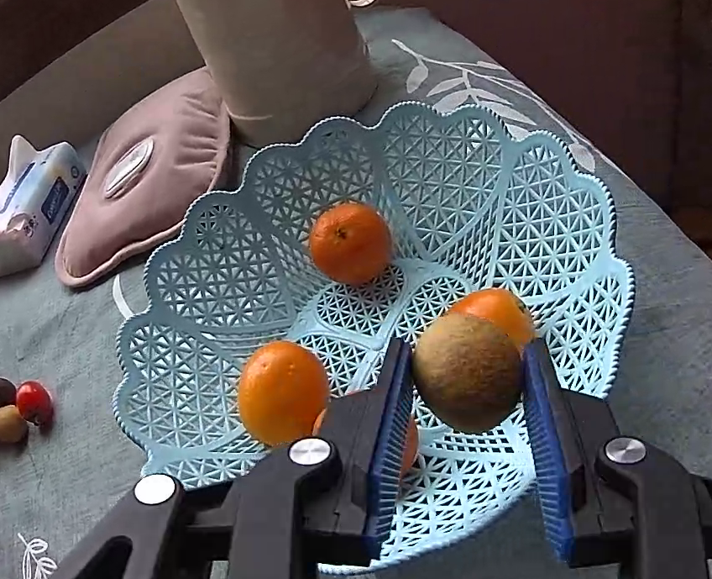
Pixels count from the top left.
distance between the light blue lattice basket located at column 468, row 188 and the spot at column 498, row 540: 161 mm
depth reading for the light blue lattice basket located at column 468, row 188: 243 mm
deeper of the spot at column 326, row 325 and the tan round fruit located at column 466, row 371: the spot at column 326, row 325
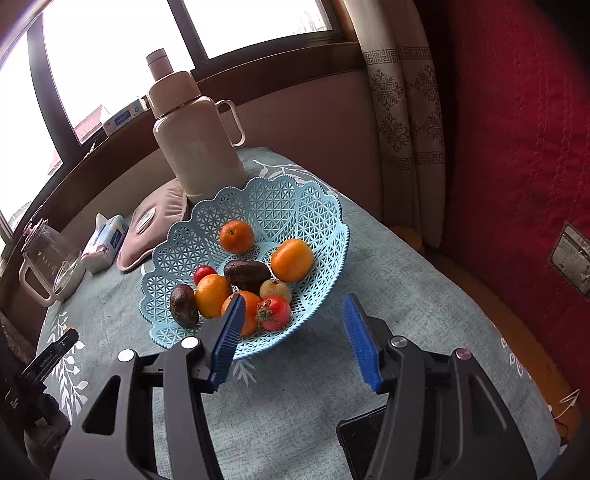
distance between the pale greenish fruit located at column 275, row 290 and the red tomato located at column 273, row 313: 30 mm
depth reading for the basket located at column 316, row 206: 229 mm
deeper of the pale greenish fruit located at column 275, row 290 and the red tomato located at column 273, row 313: the pale greenish fruit
